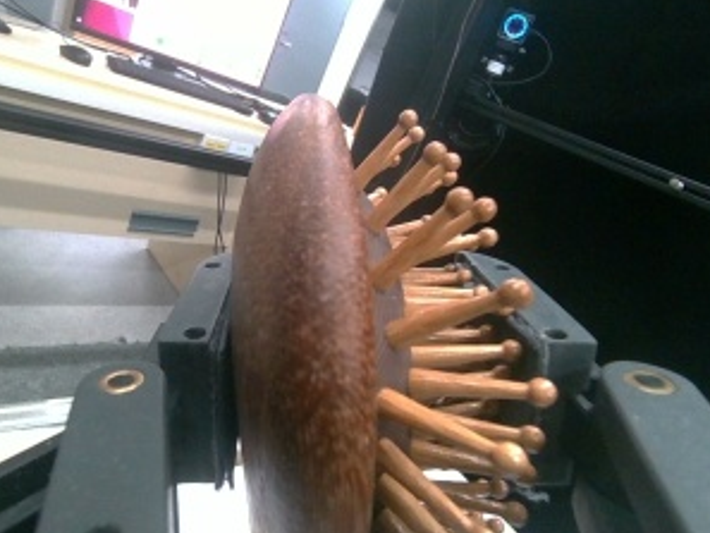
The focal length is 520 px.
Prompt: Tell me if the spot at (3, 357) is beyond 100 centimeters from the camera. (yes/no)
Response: yes

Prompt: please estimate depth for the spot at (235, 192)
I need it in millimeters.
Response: about 1544 millimeters

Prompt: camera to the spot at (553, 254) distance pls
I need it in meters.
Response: about 1.330 meters

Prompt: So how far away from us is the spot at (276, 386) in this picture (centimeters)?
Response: about 6.8 centimeters

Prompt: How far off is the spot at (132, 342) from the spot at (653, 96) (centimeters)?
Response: about 149.8 centimeters

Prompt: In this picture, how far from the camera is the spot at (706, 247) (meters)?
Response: about 1.090 meters

